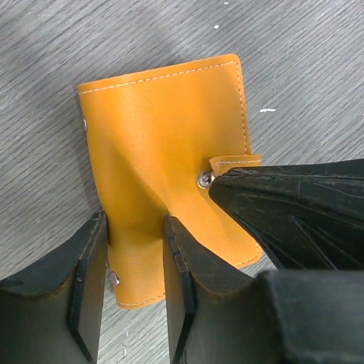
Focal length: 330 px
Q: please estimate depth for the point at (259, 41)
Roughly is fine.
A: The camera is 17 cm from the point at (259, 41).
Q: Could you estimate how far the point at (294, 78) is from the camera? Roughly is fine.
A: It's about 18 cm away.
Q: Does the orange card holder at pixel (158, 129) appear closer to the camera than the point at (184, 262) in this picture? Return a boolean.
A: false
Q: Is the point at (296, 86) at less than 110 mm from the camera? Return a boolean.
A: false
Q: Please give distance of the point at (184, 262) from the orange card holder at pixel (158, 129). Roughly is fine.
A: That's roughly 6 cm.
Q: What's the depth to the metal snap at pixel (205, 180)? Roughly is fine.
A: About 15 cm.
